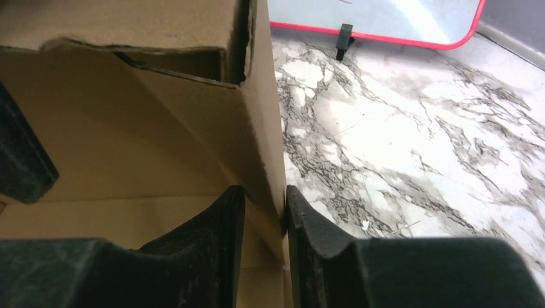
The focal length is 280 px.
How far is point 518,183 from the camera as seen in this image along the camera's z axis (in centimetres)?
24.3

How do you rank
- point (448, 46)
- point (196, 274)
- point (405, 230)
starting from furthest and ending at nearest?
1. point (448, 46)
2. point (405, 230)
3. point (196, 274)

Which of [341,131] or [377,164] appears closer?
[377,164]

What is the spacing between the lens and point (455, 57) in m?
0.350

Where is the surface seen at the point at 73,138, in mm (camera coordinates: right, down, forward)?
(-99, -8, 137)

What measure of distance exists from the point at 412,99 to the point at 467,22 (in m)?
0.106

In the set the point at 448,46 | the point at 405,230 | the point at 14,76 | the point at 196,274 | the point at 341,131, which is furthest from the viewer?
the point at 448,46

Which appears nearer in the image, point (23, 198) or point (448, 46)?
point (23, 198)

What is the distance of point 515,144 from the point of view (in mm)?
268

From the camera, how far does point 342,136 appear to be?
282 millimetres

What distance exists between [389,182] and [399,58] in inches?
7.50

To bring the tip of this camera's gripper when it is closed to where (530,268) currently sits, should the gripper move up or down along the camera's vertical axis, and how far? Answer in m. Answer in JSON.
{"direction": "down", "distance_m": 0.064}

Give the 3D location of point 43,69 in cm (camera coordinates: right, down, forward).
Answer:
(-8.5, -3.2, 10.1)

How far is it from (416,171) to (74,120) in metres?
0.258

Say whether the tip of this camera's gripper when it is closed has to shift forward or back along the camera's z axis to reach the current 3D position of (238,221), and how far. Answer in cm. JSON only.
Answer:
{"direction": "back", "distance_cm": 2.6}

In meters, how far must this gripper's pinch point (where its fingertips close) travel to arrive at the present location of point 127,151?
0.077

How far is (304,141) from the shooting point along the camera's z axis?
0.281 metres

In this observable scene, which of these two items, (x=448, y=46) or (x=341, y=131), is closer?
(x=341, y=131)

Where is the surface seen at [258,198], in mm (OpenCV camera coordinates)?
(-8, 22, 145)

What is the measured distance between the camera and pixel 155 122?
13.2 cm

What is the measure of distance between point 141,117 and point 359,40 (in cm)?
33.9

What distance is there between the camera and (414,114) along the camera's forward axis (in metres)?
0.295

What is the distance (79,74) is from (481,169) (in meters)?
0.306

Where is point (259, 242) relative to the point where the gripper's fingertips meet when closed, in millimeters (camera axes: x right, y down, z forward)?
(-6, 46, 59)

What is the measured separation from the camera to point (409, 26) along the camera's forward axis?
32.4cm

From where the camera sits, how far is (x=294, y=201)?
11.5cm

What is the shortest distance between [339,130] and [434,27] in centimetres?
17.1
